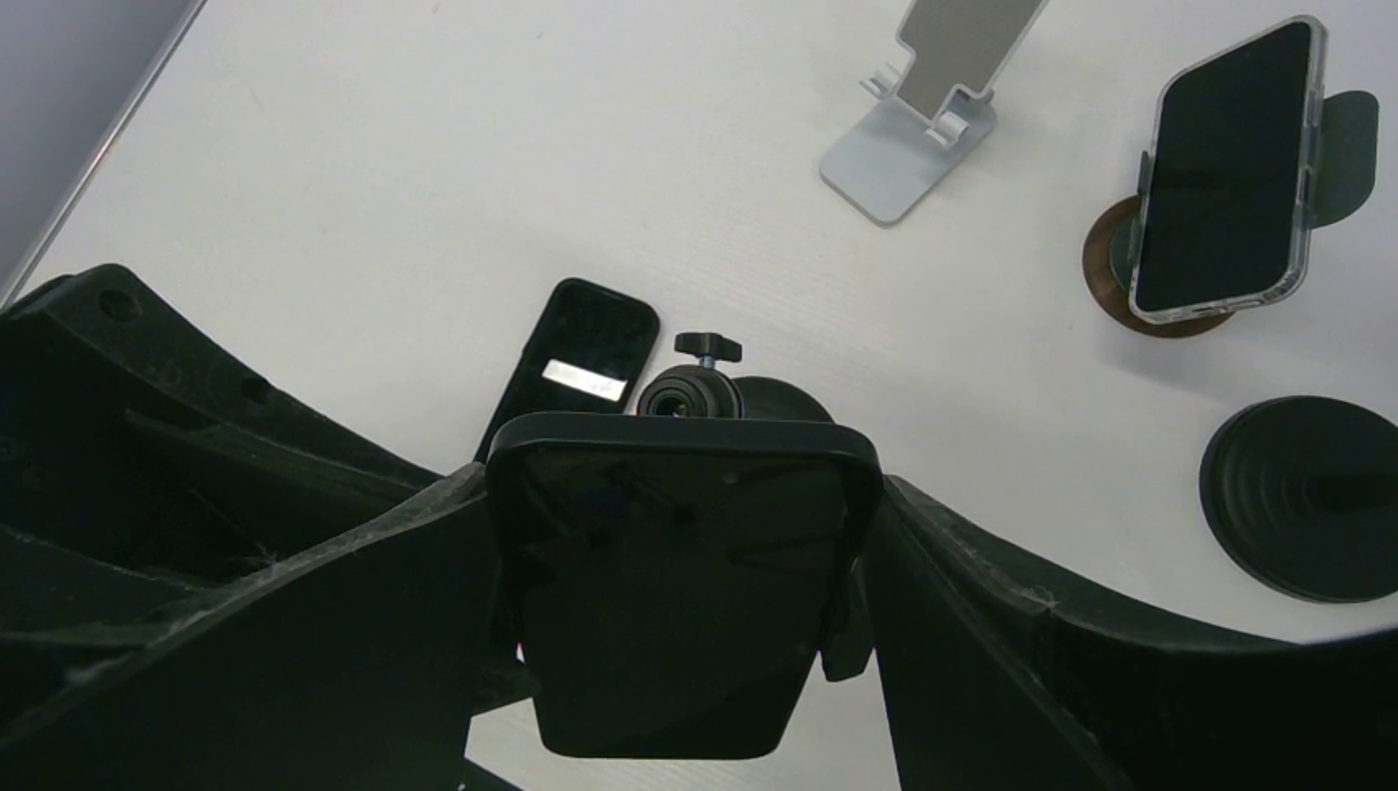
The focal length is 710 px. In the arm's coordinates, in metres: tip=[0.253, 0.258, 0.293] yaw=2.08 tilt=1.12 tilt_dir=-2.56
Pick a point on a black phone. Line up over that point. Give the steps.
Black phone: pixel (681, 526)
Spot straight below the gripper: (681, 479)
Offset right in the picture ≈ 0.002 m
Offset up in the picture ≈ -0.010 m
Picture right, in the arm's axes = (cos(yaw), sin(yaw)) = (cos(2.08), sin(2.08)) = (-0.487, 0.873)
Picture up, in the arm's axes = (-sin(yaw), cos(yaw)) = (-0.873, -0.487)
Move = offset right × picture right + offset up × picture up = 0.002 × (-0.487, 0.873) + (-0.010) × (-0.873, -0.487) = (0.008, 0.007) m
Goal = tip + move = (0.253, 0.258) + (0.008, 0.007) = (0.261, 0.265) m
Distance to move = √(0.008² + 0.007²) = 0.011 m
Lined up before the move (within 0.02 m)? 0.011 < 0.02, so yes
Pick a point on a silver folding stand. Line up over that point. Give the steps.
Silver folding stand: pixel (928, 122)
Spot straight below the gripper: (681, 479)
Offset right in the picture ≈ 0.111 m
Offset up in the picture ≈ 0.240 m
Picture right, in the arm's axes = (cos(yaw), sin(yaw)) = (cos(2.08), sin(2.08)) = (-0.487, 0.873)
Picture up, in the arm's axes = (-sin(yaw), cos(yaw)) = (-0.873, -0.487)
Move = offset right × picture right + offset up × picture up = 0.111 × (-0.487, 0.873) + 0.240 × (-0.873, -0.487) = (-0.264, -0.020) m
Goal = tip + move = (0.253, 0.258) + (-0.264, -0.020) = (-0.011, 0.238) m
Distance to move = √((-0.264)² + (-0.020)²) = 0.265 m
Lined up before the move (within 0.02 m)? 0.265 ≥ 0.02, so no
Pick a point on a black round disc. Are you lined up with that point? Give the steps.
Black round disc: pixel (1298, 473)
Spot straight below the gripper: (681, 479)
Offset right in the picture ≈ 0.300 m
Offset up in the picture ≈ 0.033 m
Picture right, in the arm's axes = (cos(yaw), sin(yaw)) = (cos(2.08), sin(2.08)) = (-0.487, 0.873)
Picture up, in the arm's axes = (-sin(yaw), cos(yaw)) = (-0.873, -0.487)
Move = offset right × picture right + offset up × picture up = 0.300 × (-0.487, 0.873) + 0.033 × (-0.873, -0.487) = (-0.175, 0.246) m
Goal = tip + move = (0.253, 0.258) + (-0.175, 0.246) = (0.078, 0.504) m
Distance to move = √((-0.175)² + 0.246²) = 0.302 m
Lined up (within 0.02 m)? 0.302 ≥ 0.02, so no
